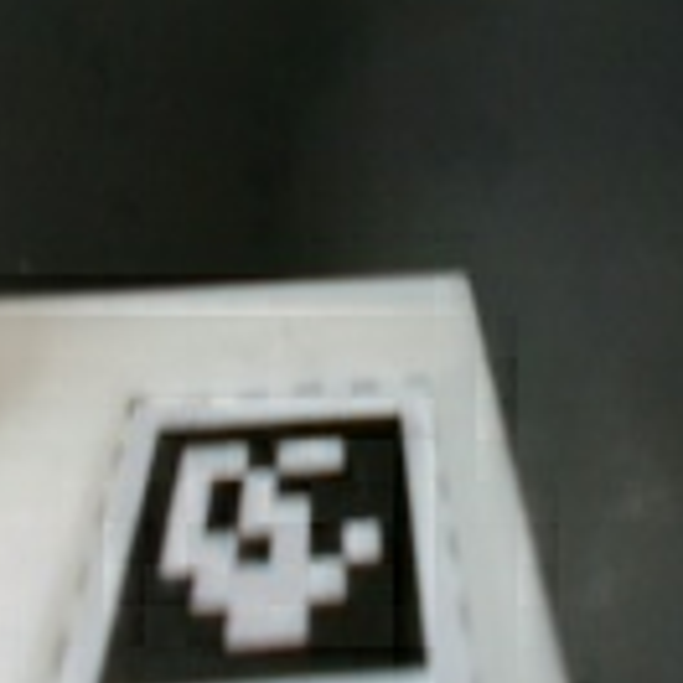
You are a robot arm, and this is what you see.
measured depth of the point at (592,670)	15.1 cm
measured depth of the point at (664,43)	12.5 cm
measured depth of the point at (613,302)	13.4 cm
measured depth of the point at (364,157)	12.8 cm
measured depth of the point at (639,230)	13.2 cm
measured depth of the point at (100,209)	13.0 cm
